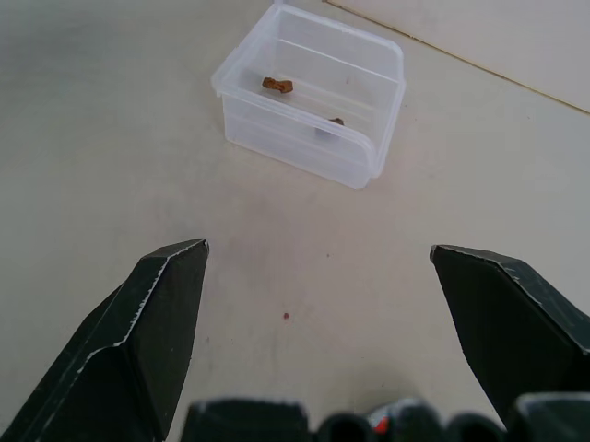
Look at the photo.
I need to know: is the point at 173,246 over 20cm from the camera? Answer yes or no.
no
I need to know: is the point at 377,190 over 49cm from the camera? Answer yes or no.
no
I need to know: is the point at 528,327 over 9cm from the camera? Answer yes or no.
no
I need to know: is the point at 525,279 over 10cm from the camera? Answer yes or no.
no
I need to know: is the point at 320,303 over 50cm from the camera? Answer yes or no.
no
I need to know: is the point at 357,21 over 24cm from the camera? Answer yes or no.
yes
